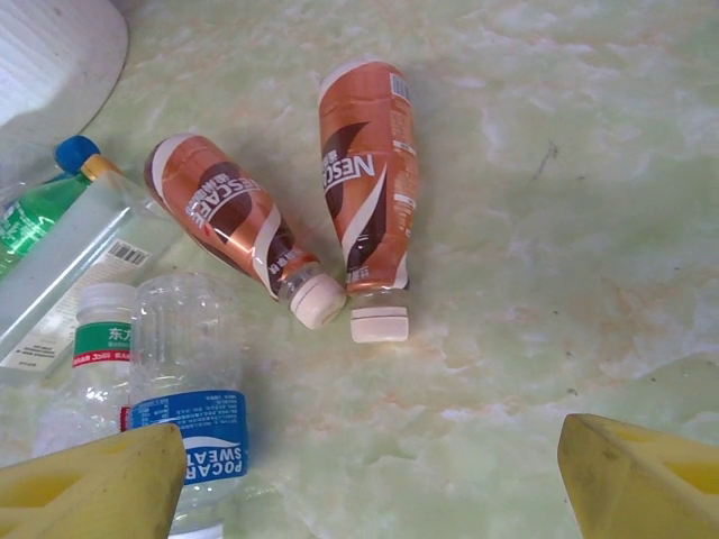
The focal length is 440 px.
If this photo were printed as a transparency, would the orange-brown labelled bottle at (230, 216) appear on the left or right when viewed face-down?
right

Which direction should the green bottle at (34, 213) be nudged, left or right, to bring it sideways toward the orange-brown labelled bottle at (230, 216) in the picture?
right

